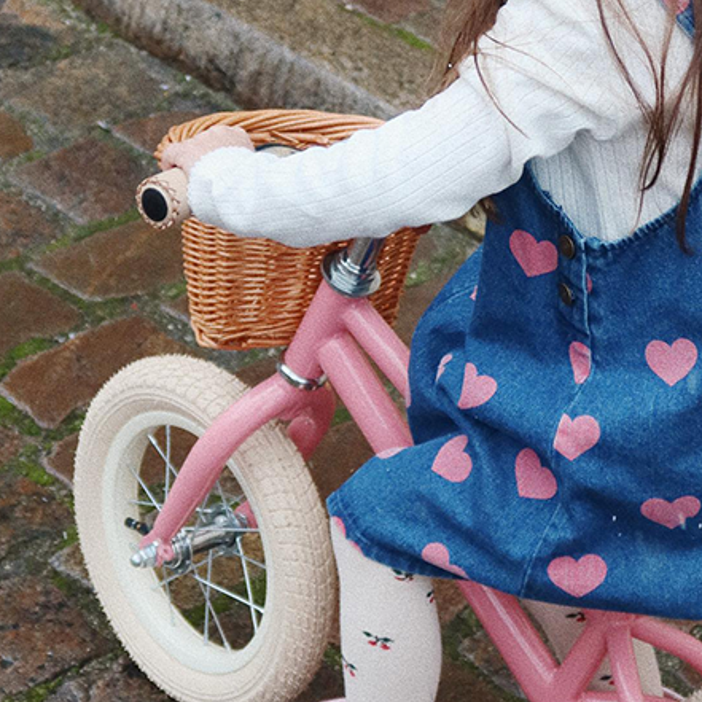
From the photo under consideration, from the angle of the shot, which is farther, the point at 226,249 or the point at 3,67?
the point at 3,67

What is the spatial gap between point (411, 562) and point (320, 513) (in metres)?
0.32

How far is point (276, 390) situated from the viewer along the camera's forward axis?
2512 millimetres

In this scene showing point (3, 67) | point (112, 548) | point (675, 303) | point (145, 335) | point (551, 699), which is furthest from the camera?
point (3, 67)

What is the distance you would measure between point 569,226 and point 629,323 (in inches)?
4.9

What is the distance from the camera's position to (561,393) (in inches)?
80.1

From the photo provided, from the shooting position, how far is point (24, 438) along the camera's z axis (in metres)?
3.24

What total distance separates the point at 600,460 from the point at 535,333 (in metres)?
0.17

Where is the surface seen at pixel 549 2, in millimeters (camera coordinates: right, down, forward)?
(199, -349, 1876)

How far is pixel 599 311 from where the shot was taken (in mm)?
1989

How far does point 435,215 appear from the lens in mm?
1936

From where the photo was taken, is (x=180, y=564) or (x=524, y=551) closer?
(x=524, y=551)

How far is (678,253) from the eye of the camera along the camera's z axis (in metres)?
1.95

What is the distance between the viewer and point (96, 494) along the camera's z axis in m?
2.83

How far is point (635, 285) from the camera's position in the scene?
1.97 meters

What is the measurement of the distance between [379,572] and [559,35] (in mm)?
718

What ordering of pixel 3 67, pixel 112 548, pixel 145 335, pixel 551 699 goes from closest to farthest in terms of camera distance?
pixel 551 699 < pixel 112 548 < pixel 145 335 < pixel 3 67

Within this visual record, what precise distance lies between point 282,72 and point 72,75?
1.54 ft

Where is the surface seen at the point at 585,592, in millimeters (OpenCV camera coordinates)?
(262, 271, 2077)

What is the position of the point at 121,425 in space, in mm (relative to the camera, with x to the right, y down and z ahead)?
(-334, 110, 2756)

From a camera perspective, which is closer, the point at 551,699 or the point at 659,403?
the point at 659,403

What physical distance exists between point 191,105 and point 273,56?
206mm

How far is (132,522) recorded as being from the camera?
281 centimetres
